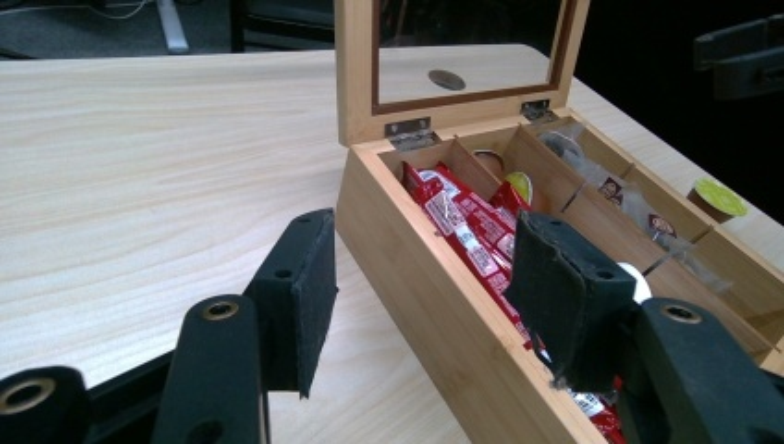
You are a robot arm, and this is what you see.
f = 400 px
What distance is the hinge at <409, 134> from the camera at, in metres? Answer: 0.270 m.
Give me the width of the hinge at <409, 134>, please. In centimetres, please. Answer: 2.1 cm.
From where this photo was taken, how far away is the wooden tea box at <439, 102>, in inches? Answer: 11.0 in.
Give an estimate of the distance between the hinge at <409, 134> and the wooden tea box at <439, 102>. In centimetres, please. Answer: 3.3 cm.
